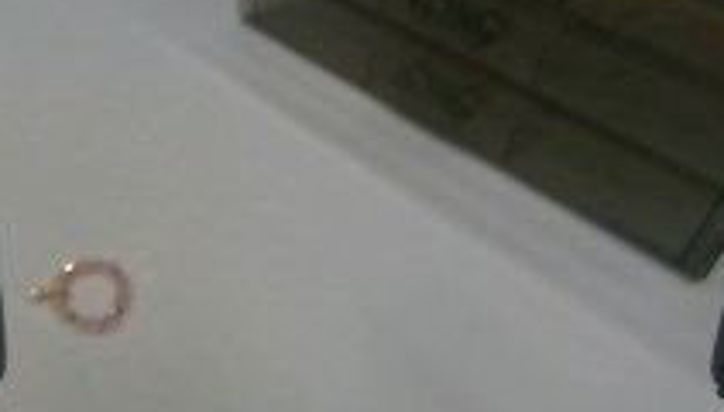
[INFO] Distance (pixel column 574, row 300, pixel column 63, row 245) (mm): 172
[INFO] pixel column 653, row 149 distance from lens (mm): 261
[INFO] lens-to-pixel column 629, row 163 distance (mm): 268
[INFO] depth reading for pixel column 574, row 300 (mm): 259
[INFO] viewer distance to pixel column 63, row 245 (mm): 242
[INFO] pixel column 633, row 66 distance to camera (mm): 253
[INFO] distance camera to pixel column 482, row 324 (mm): 245
[INFO] pixel column 633, row 66–pixel column 482, row 324 distance (mm): 97
